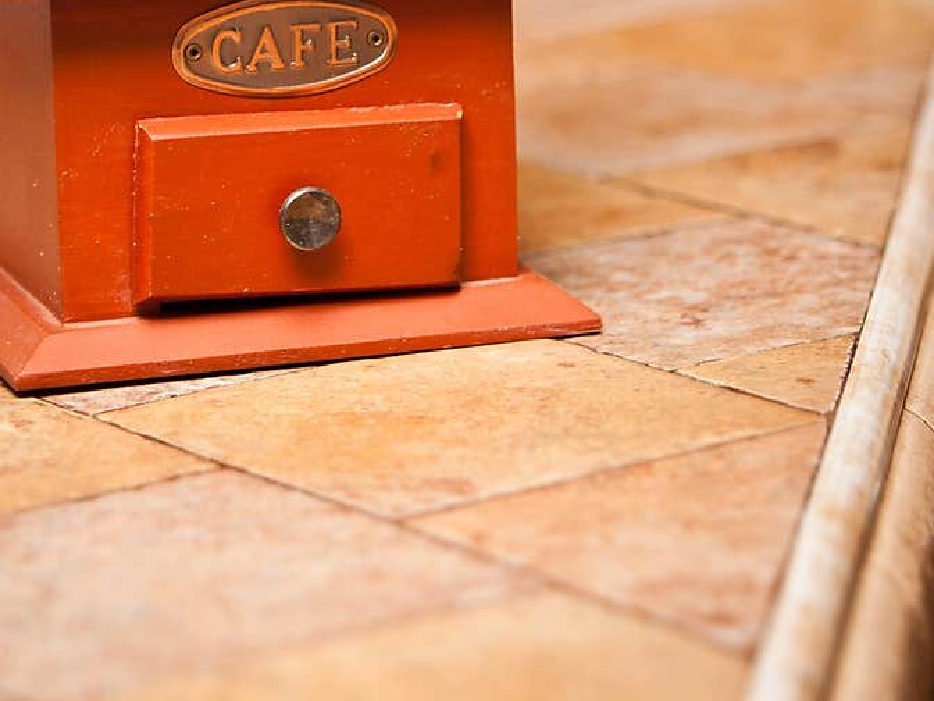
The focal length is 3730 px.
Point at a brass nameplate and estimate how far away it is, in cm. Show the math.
Location: (284, 45)
Endpoints: (174, 53), (398, 35)
Size in pixels = √((398 - 174)² + (53 - 35)²) = 225 px
Actual size ≈ 4.5 cm
Distance from the camera = focal length · actual size / size in pixels = 3730 · 4.5 / 225 = 74.6 cm
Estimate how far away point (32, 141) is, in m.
0.75
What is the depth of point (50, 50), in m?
0.74
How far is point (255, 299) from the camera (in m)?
0.76
